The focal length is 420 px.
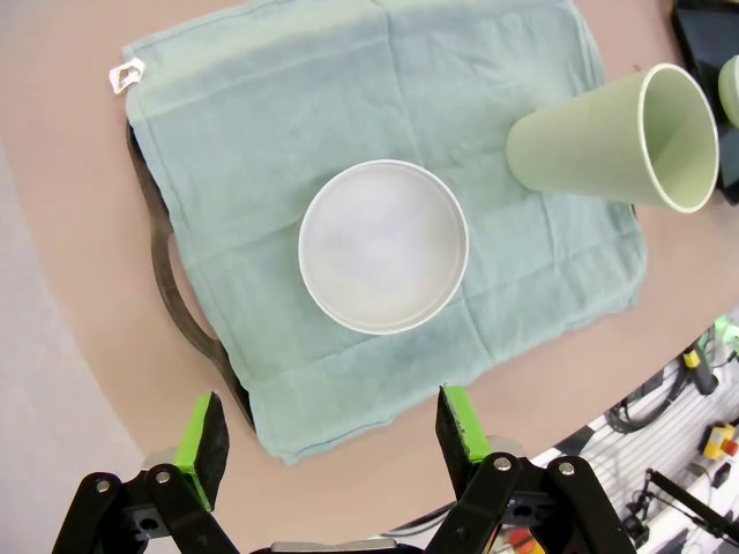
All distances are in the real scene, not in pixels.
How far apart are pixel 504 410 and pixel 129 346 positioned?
0.343 m

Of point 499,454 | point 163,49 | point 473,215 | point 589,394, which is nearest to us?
point 499,454

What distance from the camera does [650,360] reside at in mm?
420

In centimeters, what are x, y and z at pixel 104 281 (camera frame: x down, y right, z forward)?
(-0.4, -20.0, 28.7)

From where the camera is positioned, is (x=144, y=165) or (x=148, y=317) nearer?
(x=144, y=165)

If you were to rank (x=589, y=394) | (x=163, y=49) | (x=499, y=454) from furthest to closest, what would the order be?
(x=589, y=394), (x=163, y=49), (x=499, y=454)

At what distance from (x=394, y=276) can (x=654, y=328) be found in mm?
342

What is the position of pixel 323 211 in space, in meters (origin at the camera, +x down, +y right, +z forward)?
(-0.053, -0.026, 0.296)

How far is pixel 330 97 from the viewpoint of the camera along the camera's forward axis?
286 millimetres

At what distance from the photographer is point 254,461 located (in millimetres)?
339

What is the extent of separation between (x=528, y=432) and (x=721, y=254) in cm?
37.9

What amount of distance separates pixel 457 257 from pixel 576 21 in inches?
10.16

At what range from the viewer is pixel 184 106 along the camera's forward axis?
0.257 m

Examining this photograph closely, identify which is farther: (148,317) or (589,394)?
(589,394)

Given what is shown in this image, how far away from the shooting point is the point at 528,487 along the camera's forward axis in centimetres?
9.5

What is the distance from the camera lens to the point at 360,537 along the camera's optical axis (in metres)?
0.379

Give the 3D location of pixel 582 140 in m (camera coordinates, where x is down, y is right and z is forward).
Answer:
(-0.089, 0.135, 0.221)

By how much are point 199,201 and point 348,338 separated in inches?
6.01

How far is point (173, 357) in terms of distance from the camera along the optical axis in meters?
0.310

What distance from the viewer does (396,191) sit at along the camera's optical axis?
297mm

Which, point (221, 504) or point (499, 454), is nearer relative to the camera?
point (499, 454)

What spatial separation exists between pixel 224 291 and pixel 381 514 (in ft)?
0.876

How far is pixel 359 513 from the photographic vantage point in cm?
37.2
